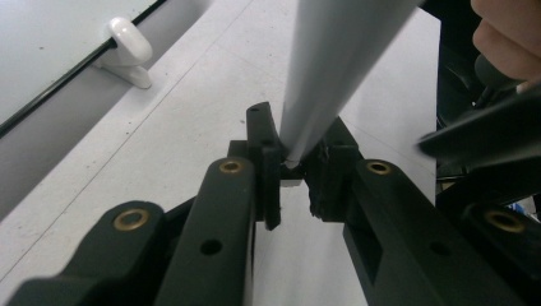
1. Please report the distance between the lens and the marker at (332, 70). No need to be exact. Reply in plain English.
The marker at (332, 70) lies at roughly 5 centimetres from the camera.
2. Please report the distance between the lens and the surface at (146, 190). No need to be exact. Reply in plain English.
The surface at (146, 190) lies at roughly 14 centimetres from the camera.
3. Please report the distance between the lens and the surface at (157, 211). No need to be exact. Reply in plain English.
The surface at (157, 211) lies at roughly 6 centimetres from the camera.
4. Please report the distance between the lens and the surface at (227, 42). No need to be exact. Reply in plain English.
The surface at (227, 42) lies at roughly 21 centimetres from the camera.
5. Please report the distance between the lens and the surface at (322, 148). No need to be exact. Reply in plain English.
The surface at (322, 148) lies at roughly 9 centimetres from the camera.
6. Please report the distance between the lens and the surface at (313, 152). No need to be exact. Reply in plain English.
The surface at (313, 152) lies at roughly 10 centimetres from the camera.
